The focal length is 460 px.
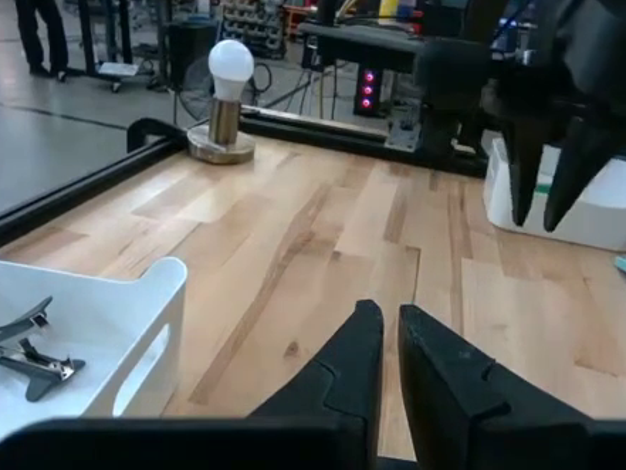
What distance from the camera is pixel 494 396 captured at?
61 mm

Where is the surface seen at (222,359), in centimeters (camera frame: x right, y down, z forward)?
(-6.6, 9.2, 34.4)

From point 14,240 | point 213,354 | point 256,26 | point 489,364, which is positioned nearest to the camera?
point 489,364

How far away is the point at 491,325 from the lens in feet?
1.30

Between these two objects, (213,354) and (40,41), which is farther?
(40,41)

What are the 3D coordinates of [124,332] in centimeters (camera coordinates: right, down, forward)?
(-13.1, 6.8, 32.9)

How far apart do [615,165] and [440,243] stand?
360mm

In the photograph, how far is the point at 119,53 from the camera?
11.802 feet

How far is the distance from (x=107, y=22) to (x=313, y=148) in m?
3.42

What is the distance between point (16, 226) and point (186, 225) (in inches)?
5.95

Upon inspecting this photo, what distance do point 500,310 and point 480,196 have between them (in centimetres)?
26.7

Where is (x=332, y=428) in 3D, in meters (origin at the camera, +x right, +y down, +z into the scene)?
(0.002, 0.015, 0.035)

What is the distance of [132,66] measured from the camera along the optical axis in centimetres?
350.6

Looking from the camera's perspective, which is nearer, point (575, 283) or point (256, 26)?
point (575, 283)

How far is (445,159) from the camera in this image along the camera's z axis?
755mm

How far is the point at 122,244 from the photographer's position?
1.477ft

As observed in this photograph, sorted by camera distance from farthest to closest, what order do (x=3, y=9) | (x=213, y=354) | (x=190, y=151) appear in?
(x=3, y=9) → (x=190, y=151) → (x=213, y=354)

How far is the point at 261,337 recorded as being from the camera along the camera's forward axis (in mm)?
365

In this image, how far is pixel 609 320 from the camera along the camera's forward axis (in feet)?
1.36

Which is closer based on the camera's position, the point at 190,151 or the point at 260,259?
the point at 260,259

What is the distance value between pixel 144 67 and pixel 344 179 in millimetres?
3424

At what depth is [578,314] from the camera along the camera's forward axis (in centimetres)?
41.9

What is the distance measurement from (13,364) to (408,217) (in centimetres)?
40.7
